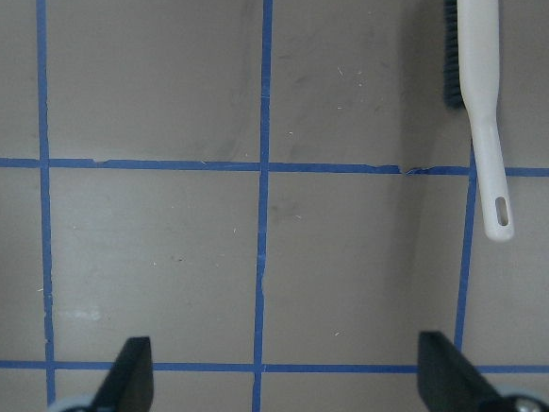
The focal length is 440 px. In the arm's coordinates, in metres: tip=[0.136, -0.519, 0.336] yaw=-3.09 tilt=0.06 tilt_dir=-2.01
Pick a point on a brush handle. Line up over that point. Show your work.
Brush handle: pixel (495, 201)
Spot straight below the gripper: (254, 221)
Error right in the picture: about 0.229 m
Error up in the picture: about 0.024 m
Picture right, in the arm's axes = (cos(yaw), sin(yaw)) = (cos(-3.09), sin(-3.09)) = (-0.999, -0.052)
Picture up, in the arm's axes = (-sin(yaw), cos(yaw)) = (0.052, -0.999)
Move = error right * picture right + error up * picture up = 0.229 * (-0.999, -0.052) + 0.024 * (0.052, -0.999) = (-0.228, -0.036) m
Goal = tip + move = (0.136, -0.519) + (-0.228, -0.036) = (-0.092, -0.555) m
Distance to move = sqrt((-0.228)^2 + (-0.036)^2) = 0.231 m
Lined up already (within 0.02 m)? 0.231 >= 0.02, so no
